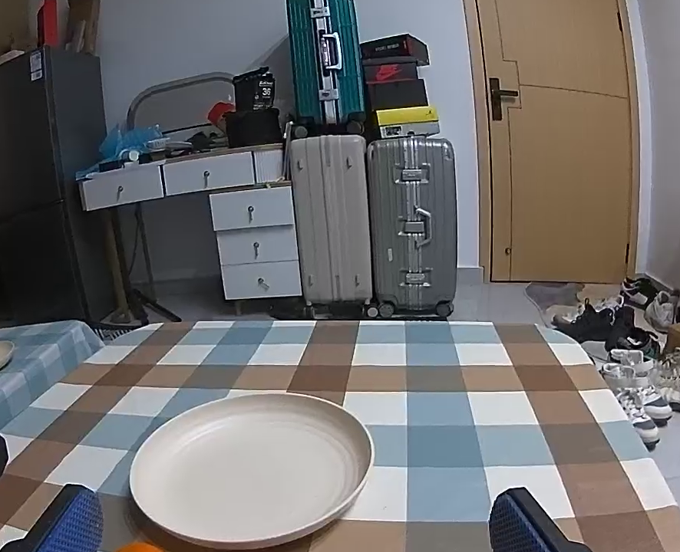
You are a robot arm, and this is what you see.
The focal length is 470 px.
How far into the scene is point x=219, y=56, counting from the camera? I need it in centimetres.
244.8 centimetres
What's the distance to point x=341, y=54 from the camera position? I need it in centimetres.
195.3 centimetres
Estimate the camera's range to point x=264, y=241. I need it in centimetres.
217.5 centimetres
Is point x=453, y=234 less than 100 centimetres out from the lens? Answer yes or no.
no
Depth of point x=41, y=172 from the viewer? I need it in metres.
2.102 metres
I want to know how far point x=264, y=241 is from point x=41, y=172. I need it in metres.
1.280 metres
